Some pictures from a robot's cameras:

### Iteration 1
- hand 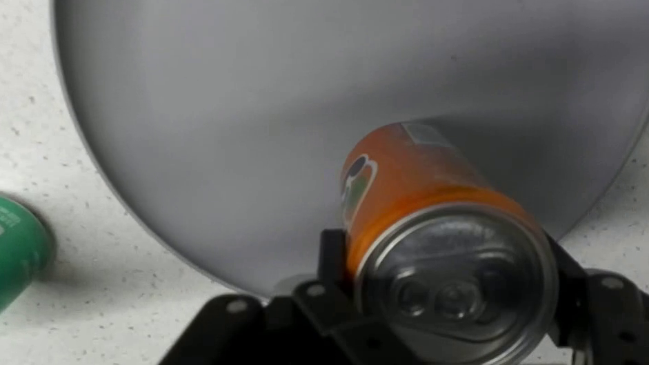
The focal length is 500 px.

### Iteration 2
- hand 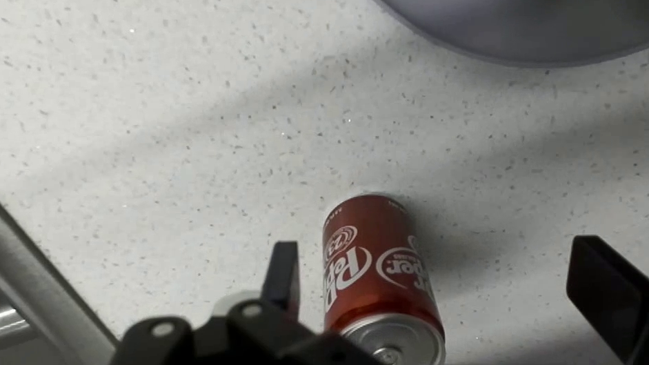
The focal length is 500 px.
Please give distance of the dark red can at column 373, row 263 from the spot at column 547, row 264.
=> approx 157 mm
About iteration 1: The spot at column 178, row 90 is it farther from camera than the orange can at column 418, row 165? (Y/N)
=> Y
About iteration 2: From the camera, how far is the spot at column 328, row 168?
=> 296 mm or so.
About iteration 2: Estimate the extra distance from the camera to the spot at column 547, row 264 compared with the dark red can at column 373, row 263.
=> 91 mm more distance.
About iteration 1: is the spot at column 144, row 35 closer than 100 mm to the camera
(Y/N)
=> N
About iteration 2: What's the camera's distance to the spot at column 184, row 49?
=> About 262 mm from the camera.
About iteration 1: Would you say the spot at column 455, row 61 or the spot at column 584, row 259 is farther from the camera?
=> The more distant is the spot at column 584, row 259.
